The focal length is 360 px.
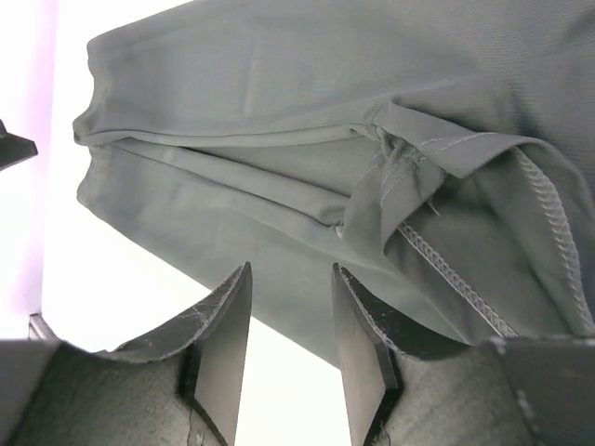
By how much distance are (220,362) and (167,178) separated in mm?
266

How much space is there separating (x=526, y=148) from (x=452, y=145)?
2.6cm

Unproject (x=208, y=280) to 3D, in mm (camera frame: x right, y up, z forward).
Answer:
(-69, -45, 289)

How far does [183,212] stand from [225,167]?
2.74 inches

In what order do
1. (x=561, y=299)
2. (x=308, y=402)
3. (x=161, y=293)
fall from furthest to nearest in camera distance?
1. (x=161, y=293)
2. (x=308, y=402)
3. (x=561, y=299)

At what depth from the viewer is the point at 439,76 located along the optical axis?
0.169 m

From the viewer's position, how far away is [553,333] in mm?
141

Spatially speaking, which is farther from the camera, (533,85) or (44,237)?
(44,237)

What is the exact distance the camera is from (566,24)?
0.456ft

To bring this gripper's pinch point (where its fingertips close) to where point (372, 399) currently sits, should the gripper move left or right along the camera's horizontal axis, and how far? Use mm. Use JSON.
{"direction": "right", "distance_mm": 17}

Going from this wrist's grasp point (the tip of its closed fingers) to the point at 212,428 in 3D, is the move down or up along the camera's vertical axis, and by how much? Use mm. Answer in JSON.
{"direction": "down", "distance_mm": 24}

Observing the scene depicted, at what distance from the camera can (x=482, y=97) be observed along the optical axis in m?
0.156

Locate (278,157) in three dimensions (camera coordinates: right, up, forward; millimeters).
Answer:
(-11, 44, 239)

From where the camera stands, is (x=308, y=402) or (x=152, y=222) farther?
(x=152, y=222)

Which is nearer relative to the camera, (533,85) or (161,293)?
(533,85)

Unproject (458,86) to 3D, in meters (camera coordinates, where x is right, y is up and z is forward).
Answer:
(0.072, 0.061, 0.159)

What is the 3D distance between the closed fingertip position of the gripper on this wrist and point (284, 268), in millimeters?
89

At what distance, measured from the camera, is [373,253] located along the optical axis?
18.1 centimetres

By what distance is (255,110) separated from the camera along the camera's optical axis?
0.249m

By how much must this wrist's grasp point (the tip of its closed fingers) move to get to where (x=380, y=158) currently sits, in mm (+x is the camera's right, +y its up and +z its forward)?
(44, 53, 32)

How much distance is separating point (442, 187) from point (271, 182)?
0.361 ft

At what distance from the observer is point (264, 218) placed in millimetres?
239

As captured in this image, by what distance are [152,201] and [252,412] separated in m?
0.207

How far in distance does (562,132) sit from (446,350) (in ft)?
0.399

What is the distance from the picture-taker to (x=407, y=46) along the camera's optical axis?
177mm

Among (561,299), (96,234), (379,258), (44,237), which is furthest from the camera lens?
(44,237)

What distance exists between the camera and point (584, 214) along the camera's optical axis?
0.133 m
